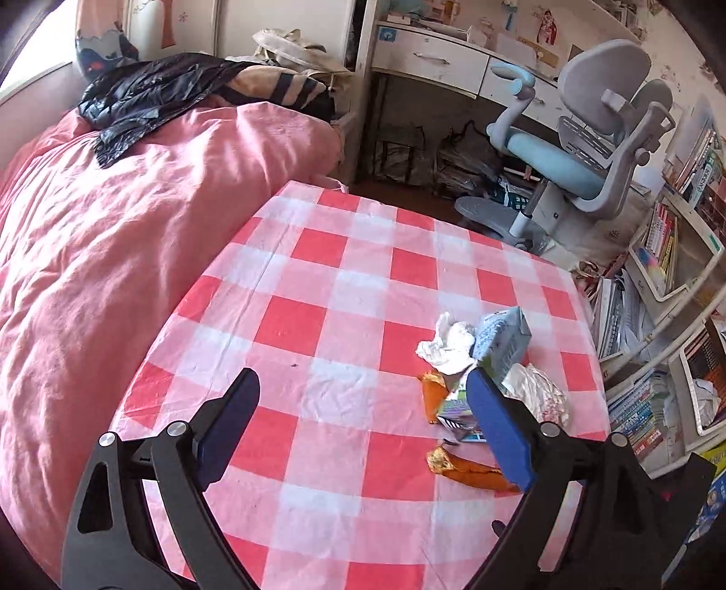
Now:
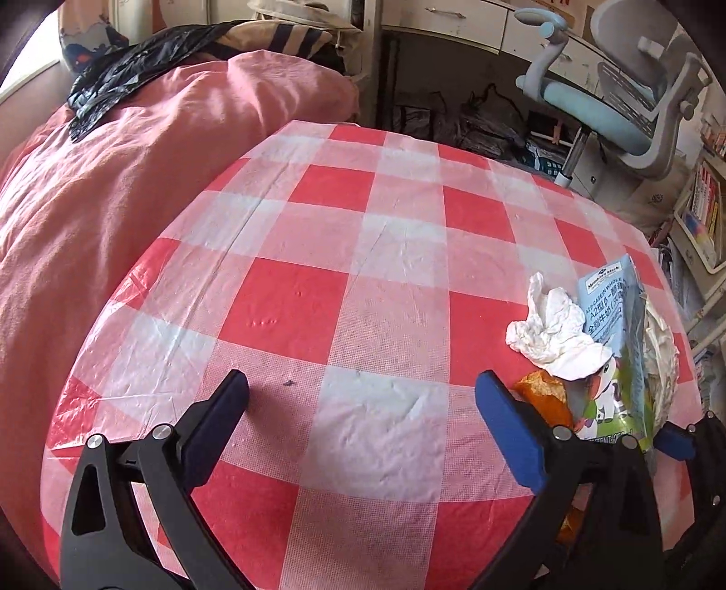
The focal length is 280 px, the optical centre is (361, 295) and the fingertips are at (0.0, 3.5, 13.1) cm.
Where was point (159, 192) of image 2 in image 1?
[200, 239]
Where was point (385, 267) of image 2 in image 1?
[348, 304]
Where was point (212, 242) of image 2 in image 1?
[243, 283]
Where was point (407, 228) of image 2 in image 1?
[364, 279]
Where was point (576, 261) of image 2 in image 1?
[486, 301]
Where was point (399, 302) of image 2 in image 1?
[354, 325]
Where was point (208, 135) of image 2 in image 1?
[229, 192]
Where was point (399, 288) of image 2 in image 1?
[355, 317]
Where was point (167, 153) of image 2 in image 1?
[201, 207]
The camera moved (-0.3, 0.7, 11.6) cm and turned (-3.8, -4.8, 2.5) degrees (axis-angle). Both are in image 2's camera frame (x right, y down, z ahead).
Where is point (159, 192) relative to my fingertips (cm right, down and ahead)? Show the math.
Match in image 1: (200, 239)
Lens distortion: too large to triangulate
Depth by eye ≈ 16.5 cm
Right of the camera ≈ -15.6 cm
Down from the camera ≈ -8.0 cm
Offset = (right, down, depth) − fingertips = (-15.6, -8.0, 16.5) − (0.0, 3.5, 13.1) = (-15.6, -11.5, 3.4) cm
Between the fingers? no
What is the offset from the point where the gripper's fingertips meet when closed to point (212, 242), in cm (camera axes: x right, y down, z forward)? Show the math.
Match in image 1: (243, 283)
Lens distortion: too large to triangulate
Depth by eye ≈ 15.6 cm
Right of the camera ≈ -9.4 cm
Down from the camera ≈ -3.3 cm
Offset = (right, down, depth) − fingertips = (-9.4, -3.3, 15.6) − (0.0, 3.5, 13.1) = (-9.4, -6.8, 2.5) cm
Between the fingers? no
